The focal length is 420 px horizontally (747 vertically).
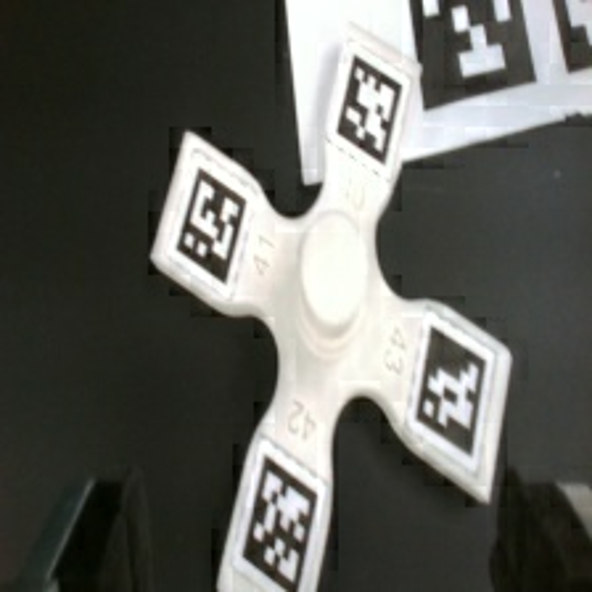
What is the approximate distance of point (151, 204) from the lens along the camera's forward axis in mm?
167

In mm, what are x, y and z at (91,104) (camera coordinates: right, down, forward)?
(-86, -43, 172)

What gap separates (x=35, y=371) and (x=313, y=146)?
0.383ft

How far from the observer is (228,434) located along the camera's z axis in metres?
0.154

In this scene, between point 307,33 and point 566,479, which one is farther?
point 307,33

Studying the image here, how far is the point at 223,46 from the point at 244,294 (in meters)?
0.065

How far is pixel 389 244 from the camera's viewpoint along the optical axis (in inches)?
6.47

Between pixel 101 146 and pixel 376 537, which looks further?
pixel 101 146

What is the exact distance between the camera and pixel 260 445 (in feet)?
0.468

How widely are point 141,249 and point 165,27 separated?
5.5 centimetres

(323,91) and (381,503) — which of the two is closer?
(381,503)

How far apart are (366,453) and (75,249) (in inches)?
4.74

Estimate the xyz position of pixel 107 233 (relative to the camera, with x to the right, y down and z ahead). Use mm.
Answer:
(-76, -13, 165)

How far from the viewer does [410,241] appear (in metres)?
0.164

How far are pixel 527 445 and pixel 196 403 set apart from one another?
0.122 meters

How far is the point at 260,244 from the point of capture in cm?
15.2

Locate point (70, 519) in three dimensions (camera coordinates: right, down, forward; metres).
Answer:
(-0.039, 0.022, 0.072)

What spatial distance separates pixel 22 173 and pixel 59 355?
4.6 cm

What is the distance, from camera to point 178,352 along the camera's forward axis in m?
0.159

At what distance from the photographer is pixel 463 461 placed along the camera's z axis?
142 millimetres

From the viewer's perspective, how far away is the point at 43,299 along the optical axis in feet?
0.529
